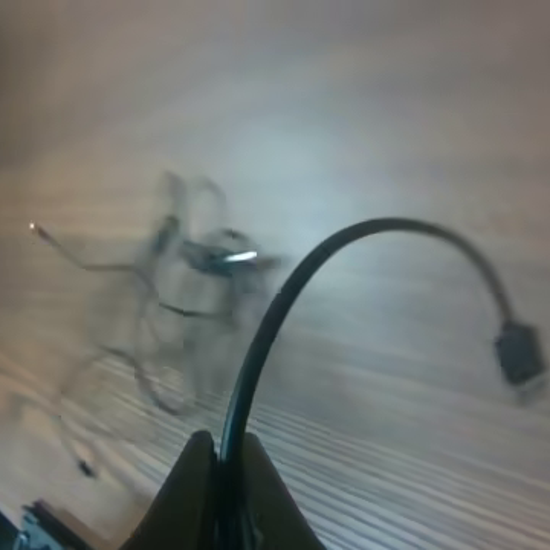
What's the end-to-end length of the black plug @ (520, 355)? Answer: 33 mm
